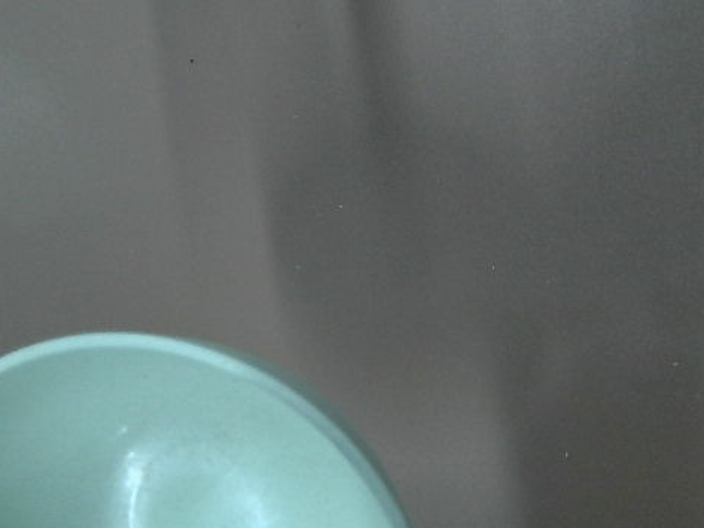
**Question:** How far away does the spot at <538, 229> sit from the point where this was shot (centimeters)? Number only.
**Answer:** 29.1

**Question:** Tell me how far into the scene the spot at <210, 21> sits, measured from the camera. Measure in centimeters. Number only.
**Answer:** 37.2

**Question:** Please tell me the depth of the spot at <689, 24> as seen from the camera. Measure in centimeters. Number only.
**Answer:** 26.4

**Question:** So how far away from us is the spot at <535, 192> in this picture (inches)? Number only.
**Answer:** 11.5

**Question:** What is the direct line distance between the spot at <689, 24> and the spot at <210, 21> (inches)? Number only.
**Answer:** 9.3

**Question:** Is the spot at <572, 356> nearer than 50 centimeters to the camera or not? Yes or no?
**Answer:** yes

